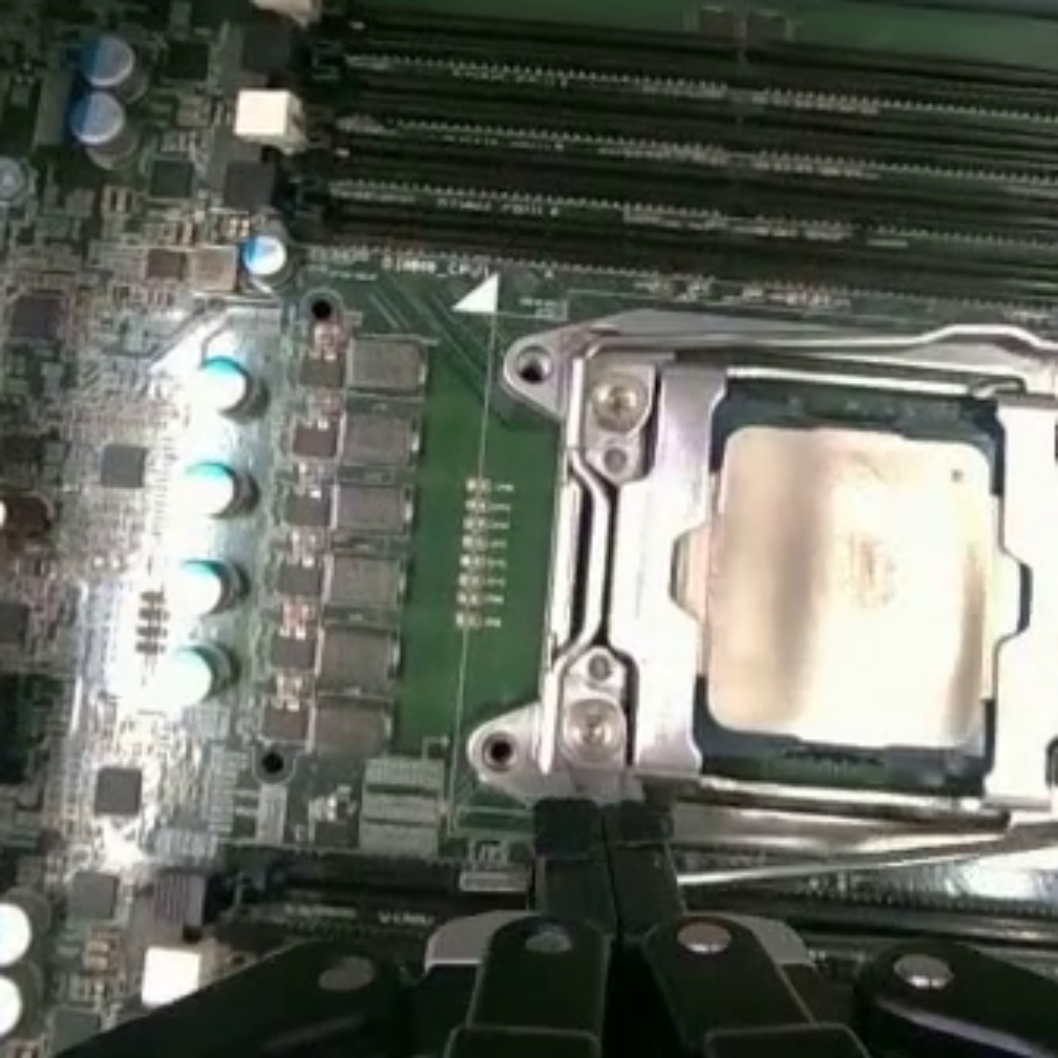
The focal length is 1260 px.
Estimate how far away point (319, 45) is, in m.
0.179
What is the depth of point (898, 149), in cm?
18.9
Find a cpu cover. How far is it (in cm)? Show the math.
Pixel: (628, 552)
Edge pixels: (825, 874), (830, 333)
Size in pixels = √((830 - 825)² + (874 - 333)²) = 541 px
Physical size ≈ 7.7 cm
Depth = focal length · physical size / size in pixels = 1260 · 7.7 / 541 = 17.9 cm
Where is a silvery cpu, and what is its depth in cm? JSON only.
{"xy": [854, 571], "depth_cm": 17.5}
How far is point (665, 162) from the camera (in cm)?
18.9
